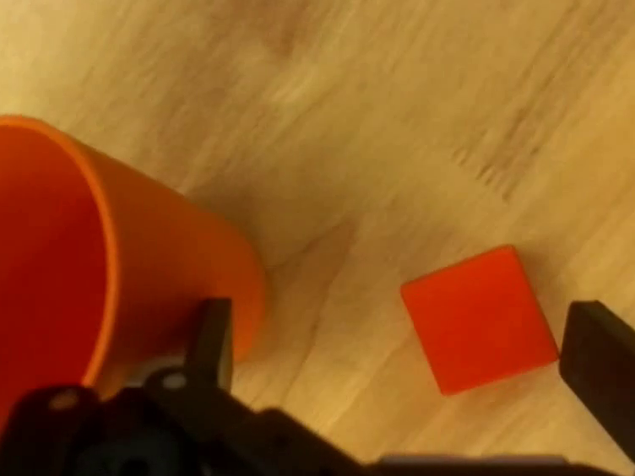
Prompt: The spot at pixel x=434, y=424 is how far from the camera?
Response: It's roughly 0.197 m from the lens.

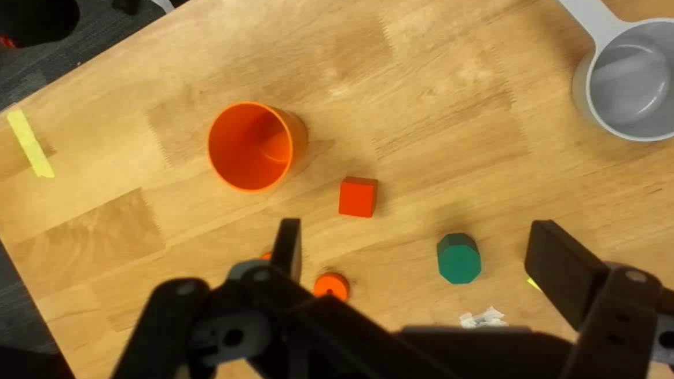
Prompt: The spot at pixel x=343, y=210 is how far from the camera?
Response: It's roughly 0.408 m from the lens.

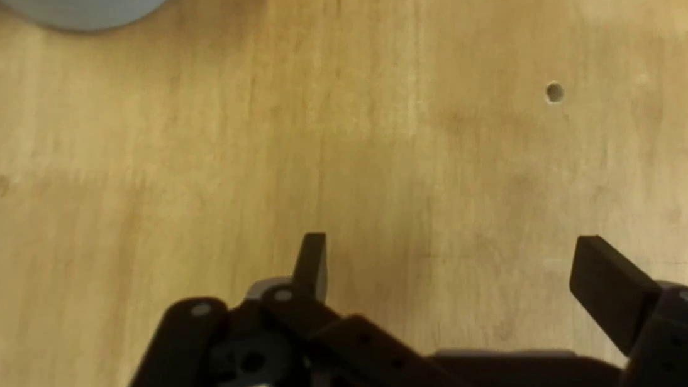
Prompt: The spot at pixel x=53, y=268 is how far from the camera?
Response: It's roughly 0.167 m from the lens.

